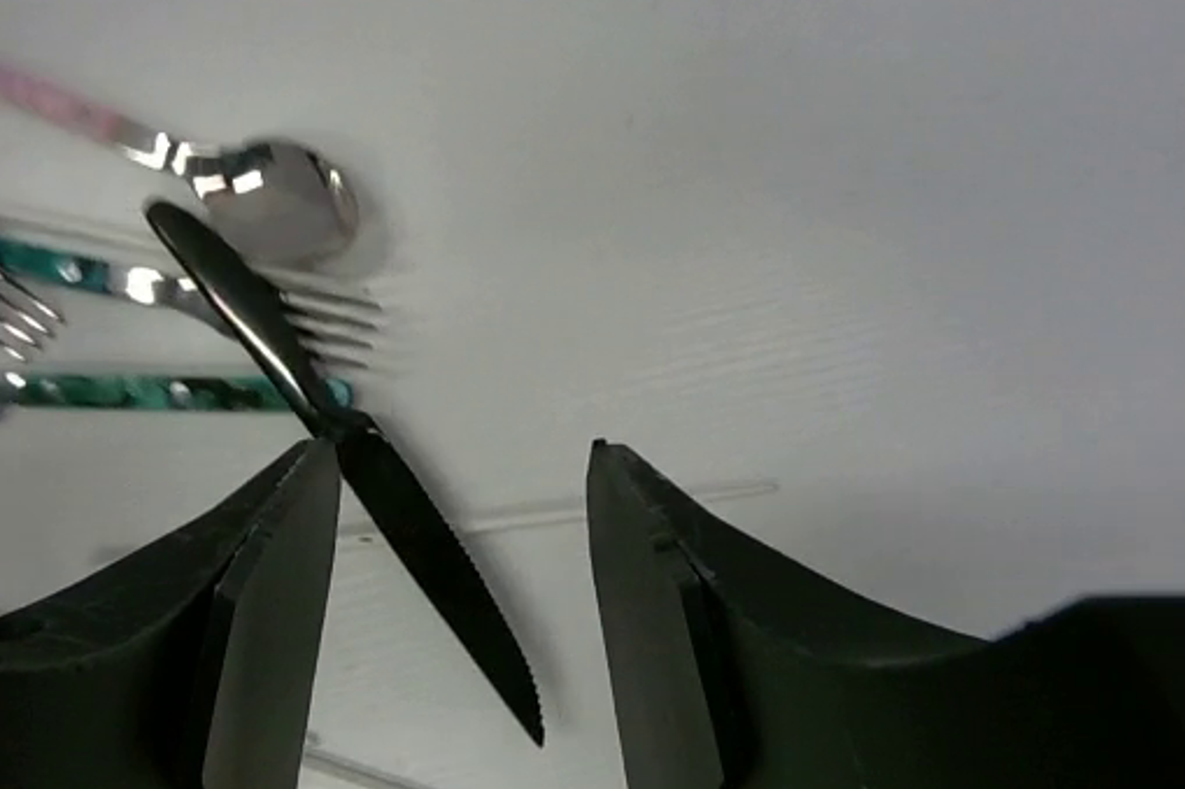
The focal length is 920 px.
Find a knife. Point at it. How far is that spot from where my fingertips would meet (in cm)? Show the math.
Where the fingertips would meet: pixel (457, 462), depth ≈ 14.9 cm
Knife: pixel (236, 289), depth ≈ 30.4 cm
Ahead = object depth - fingertip depth = 30.4 - 14.9 = 15.5 cm
Right of the fingertips ≈ -7.3 cm
Down from the fingertips ≈ -3.5 cm
Straight-line distance = √(ahead² + right² + down²) = √(15.5² + (-7.3)² + (-3.5)²) = 17.5 cm
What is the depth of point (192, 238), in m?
0.306
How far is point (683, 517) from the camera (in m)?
0.106
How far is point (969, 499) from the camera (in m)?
0.291
